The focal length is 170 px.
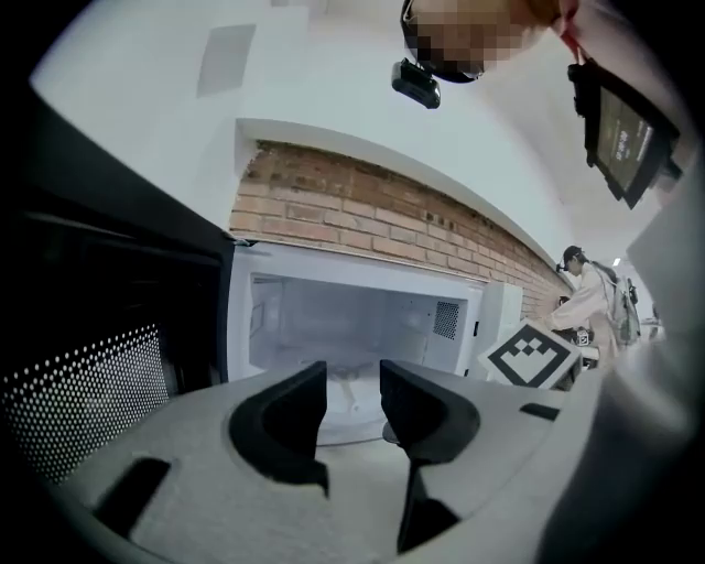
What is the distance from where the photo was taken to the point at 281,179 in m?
0.475

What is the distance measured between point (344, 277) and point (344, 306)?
29.5 centimetres

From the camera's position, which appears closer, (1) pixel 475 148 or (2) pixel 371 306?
(2) pixel 371 306

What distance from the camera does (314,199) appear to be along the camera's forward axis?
0.508 meters

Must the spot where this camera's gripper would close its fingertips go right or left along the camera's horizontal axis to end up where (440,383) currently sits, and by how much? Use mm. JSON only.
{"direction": "right", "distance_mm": 36}

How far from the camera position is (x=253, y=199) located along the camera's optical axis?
45.1 centimetres

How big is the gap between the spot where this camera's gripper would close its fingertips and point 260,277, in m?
0.120

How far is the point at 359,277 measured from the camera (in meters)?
0.167

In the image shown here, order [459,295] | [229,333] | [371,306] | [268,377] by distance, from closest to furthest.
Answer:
[268,377] → [229,333] → [459,295] → [371,306]

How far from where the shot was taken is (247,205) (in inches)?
17.51

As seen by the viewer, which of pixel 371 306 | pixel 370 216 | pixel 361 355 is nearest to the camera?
pixel 361 355

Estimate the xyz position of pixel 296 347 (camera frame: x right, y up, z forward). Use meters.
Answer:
(-0.144, -0.170, 0.396)

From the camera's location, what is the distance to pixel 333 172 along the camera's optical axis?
0.525 metres

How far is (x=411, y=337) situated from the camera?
0.328m

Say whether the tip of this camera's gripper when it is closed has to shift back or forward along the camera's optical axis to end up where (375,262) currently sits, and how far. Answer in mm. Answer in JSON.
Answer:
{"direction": "forward", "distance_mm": 62}

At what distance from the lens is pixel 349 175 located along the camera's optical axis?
54.3 cm

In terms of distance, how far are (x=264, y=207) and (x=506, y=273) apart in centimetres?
130.8

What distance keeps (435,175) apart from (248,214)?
0.656 meters

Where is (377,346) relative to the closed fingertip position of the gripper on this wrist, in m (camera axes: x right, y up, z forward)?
(0.062, -0.136, 0.348)

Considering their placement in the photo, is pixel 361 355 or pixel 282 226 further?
pixel 282 226

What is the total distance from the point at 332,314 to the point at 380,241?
308 mm

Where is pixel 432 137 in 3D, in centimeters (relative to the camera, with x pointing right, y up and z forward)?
(30.1, 54.9, 47.8)

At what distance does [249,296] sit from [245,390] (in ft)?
0.330

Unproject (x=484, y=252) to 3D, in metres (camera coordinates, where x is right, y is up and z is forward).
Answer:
(0.705, 0.153, 0.753)

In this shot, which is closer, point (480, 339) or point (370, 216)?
point (480, 339)

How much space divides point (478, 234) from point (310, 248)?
0.944 m

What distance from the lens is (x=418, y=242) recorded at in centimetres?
62.2
